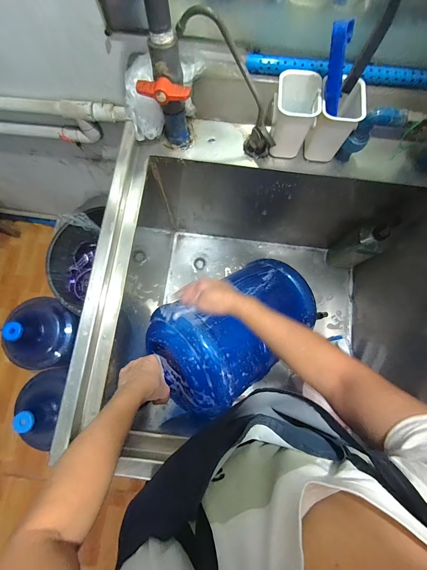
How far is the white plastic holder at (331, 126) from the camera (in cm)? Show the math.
Endpoints: (364, 82), (304, 158)
True size ≈ 17.9 cm
Apparent size = √((364 - 304)² + (158 - 82)²) = 97 px
Focal length ≈ 270 px
Depth = focal length × true size / apparent size = 270 × 17.9 / 97 = 49.8 cm
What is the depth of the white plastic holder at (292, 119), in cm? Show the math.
Endpoints: (300, 70), (291, 158)
True size ≈ 16.4 cm
Apparent size = √((300 - 291)² + (158 - 70)²) = 88 px
Depth = focal length × true size / apparent size = 270 × 16.4 / 88 = 50.3 cm
